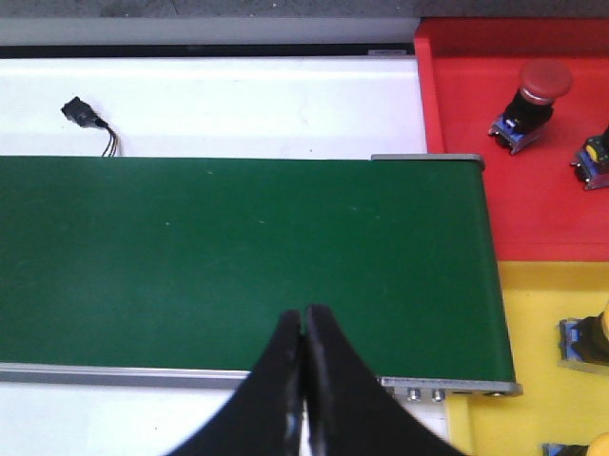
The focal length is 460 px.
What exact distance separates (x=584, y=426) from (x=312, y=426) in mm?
288

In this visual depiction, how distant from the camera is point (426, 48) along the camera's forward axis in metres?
0.430

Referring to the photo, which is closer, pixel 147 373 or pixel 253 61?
pixel 147 373

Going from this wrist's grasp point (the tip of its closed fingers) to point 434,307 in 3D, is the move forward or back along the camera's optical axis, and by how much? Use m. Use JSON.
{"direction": "forward", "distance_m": 0.160}

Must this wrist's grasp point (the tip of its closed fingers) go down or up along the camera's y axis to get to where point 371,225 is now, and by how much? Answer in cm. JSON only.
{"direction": "up", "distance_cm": 2.7}

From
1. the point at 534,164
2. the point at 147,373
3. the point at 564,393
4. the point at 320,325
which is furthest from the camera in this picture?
the point at 534,164

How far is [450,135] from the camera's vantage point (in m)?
0.413

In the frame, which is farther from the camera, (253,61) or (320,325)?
(253,61)

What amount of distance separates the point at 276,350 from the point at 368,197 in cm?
23.2

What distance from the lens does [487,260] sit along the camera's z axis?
289mm

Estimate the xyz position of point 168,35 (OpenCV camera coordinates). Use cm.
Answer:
(-14.0, -18.3, 47.1)

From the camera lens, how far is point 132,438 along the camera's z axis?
315mm

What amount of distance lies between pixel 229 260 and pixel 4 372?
15.3 cm

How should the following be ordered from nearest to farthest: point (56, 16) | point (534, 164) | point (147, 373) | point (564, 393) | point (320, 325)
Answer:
point (320, 325) → point (147, 373) → point (564, 393) → point (534, 164) → point (56, 16)

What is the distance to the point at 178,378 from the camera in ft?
0.914

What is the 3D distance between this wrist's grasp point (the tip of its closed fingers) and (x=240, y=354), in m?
0.167

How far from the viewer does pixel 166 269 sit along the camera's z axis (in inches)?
11.85

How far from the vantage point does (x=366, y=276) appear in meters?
0.289

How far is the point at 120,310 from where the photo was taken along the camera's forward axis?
290 mm

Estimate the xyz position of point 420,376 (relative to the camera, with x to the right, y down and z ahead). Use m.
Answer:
(0.062, 0.088, 0.258)

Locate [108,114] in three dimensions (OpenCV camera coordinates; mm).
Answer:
(-191, -99, 448)

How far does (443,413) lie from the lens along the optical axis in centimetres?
30.9

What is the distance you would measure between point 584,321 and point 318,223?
0.592ft

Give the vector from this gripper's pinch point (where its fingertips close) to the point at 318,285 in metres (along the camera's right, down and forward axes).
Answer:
(0.006, 0.010, 0.171)

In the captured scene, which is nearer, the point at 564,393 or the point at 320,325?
the point at 320,325

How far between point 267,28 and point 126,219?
0.245 metres

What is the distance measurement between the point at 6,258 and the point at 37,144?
0.532 feet
